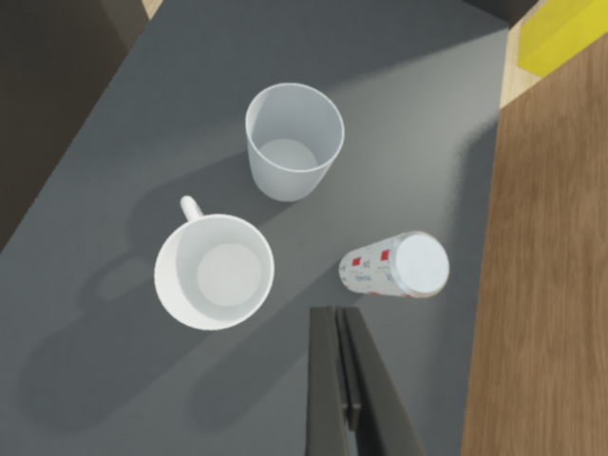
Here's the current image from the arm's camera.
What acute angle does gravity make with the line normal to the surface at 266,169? 90 degrees
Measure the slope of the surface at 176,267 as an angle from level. 87 degrees
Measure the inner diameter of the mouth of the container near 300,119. 9.4 cm
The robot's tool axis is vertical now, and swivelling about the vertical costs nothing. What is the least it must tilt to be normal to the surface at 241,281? 0 degrees
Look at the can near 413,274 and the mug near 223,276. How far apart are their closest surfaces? 8.8 cm
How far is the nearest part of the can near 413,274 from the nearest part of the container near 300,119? 9.0 cm
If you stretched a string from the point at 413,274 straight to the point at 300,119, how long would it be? 22.0 cm
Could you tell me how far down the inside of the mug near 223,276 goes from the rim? 9.7 cm
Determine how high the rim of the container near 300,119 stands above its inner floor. 9.5 cm
